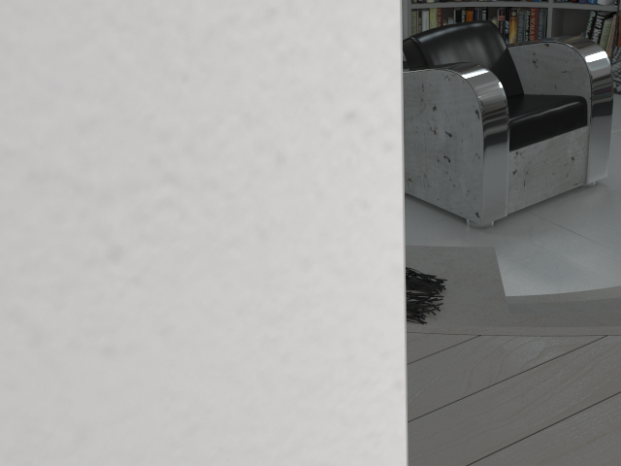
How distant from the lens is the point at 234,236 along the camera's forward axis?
0.29m

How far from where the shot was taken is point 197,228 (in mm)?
278

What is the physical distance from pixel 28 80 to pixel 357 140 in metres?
0.11

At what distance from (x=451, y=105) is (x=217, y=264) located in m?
3.31

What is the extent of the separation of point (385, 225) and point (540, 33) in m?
5.56

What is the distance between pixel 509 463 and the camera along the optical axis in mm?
1276

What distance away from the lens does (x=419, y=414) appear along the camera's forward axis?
1.39 meters

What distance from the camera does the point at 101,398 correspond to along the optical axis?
28 cm

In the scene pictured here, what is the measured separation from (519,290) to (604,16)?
112 inches

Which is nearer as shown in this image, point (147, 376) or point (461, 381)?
point (147, 376)

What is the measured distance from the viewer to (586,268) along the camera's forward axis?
10.7 ft

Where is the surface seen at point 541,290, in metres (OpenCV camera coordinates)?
(0.84, 0.21, 3.12)

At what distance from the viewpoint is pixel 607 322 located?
193cm

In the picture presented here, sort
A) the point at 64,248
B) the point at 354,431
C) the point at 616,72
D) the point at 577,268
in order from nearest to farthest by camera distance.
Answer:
the point at 64,248, the point at 354,431, the point at 577,268, the point at 616,72

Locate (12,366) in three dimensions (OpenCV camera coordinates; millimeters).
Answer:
(-90, 40, 262)

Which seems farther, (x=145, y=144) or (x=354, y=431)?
(x=354, y=431)

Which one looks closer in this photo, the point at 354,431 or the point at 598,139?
the point at 354,431

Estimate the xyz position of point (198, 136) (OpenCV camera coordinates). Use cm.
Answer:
(-3, -3, 27)

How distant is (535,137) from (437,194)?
0.48 m

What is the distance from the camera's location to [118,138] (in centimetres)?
25

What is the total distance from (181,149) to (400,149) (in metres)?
0.08

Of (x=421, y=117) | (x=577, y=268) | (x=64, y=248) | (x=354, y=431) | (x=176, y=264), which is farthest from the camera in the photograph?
(x=421, y=117)

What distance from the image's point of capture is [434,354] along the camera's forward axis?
1542mm
